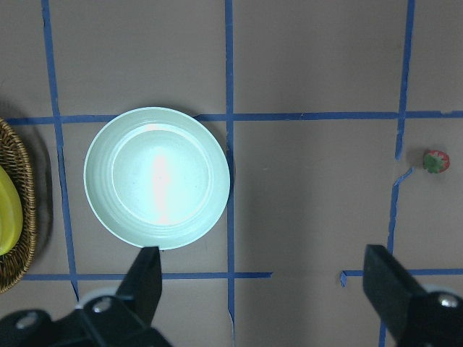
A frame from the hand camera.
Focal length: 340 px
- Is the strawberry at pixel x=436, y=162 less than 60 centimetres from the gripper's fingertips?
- Yes
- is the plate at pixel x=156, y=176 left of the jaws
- Yes
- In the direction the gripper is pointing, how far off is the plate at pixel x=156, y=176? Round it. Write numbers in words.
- Thirty-one centimetres
